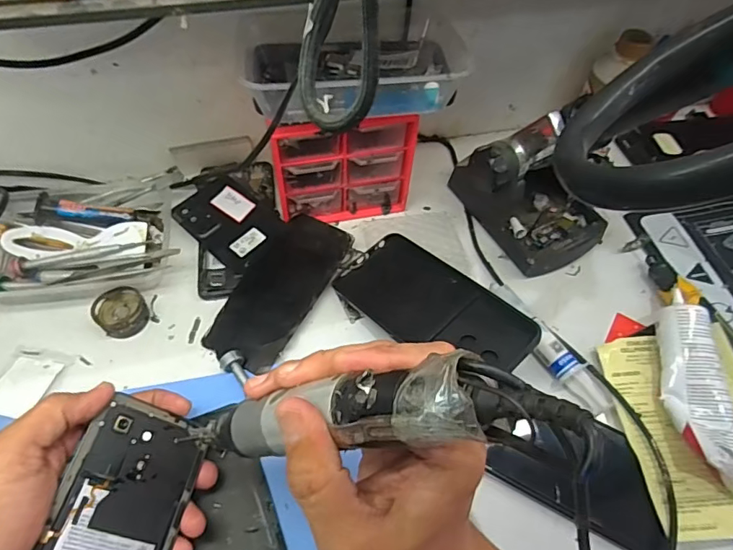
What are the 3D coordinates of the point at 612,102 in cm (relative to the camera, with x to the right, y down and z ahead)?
(13.0, -9.1, 25.8)

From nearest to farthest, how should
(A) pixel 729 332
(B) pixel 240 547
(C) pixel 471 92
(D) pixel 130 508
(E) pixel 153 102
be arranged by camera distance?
(D) pixel 130 508 → (B) pixel 240 547 → (A) pixel 729 332 → (E) pixel 153 102 → (C) pixel 471 92

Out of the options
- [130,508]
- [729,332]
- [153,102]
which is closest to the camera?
[130,508]

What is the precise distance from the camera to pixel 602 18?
0.479m

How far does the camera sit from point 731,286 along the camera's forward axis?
0.463 meters

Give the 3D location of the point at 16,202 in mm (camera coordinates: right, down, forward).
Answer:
(-330, -68, 462)

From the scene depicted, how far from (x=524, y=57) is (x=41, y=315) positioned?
20.78 inches

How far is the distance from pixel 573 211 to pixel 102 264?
44.8cm

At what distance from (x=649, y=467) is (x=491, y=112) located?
1.259ft

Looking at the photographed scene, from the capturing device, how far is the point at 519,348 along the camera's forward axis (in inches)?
14.09

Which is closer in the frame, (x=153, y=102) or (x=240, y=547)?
(x=240, y=547)

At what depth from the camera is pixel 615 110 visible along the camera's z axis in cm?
25.9

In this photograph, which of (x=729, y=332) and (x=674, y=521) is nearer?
(x=674, y=521)

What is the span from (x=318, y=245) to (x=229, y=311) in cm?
10.0

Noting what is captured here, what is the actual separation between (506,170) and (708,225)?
251 millimetres

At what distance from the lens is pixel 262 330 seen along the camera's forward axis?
1.367 feet

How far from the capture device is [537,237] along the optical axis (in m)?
0.473

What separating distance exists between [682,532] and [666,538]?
0.012m

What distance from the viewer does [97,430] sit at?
0.296 meters

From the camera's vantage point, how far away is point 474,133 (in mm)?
565

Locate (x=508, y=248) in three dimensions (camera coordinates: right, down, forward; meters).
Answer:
(0.138, -0.026, 0.475)

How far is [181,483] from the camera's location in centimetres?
31.8

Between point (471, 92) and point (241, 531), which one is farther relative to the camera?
point (471, 92)
